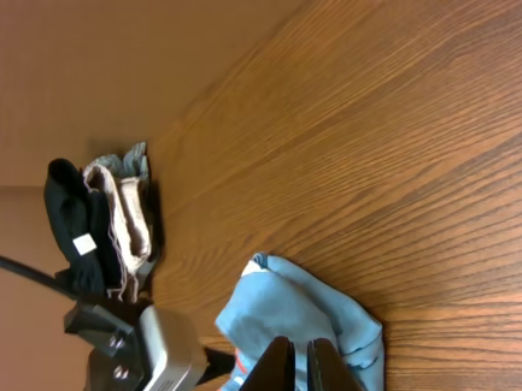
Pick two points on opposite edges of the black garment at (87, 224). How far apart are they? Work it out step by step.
Actual span ≈ 10.1 cm
Edge pixels: (52, 231), (109, 221)
Apparent span = √((109 - 52)² + (231 - 221)²) = 58 px
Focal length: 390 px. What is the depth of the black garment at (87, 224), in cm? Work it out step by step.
Depth = focal length · actual span / apparent span = 390 · 10.1 / 58 = 67.9 cm
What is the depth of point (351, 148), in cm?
40.8
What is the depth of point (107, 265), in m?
0.640
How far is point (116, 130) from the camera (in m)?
0.684
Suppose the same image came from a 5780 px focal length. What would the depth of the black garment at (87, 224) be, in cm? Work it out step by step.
Depth = focal length · actual span / apparent span = 5780 · 10.1 / 58 = 1006.5 cm
